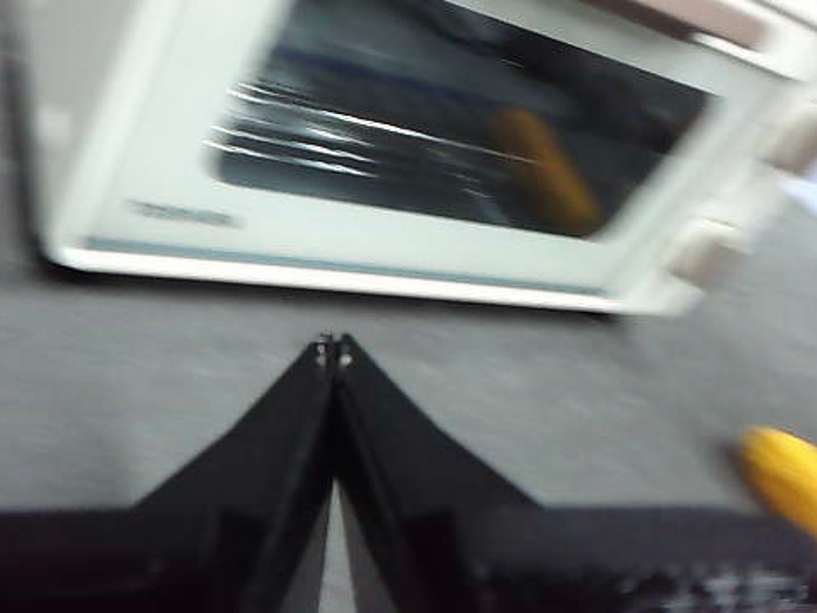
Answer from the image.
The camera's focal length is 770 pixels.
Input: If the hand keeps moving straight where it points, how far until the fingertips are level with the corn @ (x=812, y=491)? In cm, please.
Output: 19.8 centimeters
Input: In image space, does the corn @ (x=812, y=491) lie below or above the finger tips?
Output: below
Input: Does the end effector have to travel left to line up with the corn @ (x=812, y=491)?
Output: no
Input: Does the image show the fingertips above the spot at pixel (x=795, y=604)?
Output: yes
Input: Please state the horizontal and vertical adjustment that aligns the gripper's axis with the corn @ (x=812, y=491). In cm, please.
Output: right by 23.1 centimeters, down by 19.0 centimeters
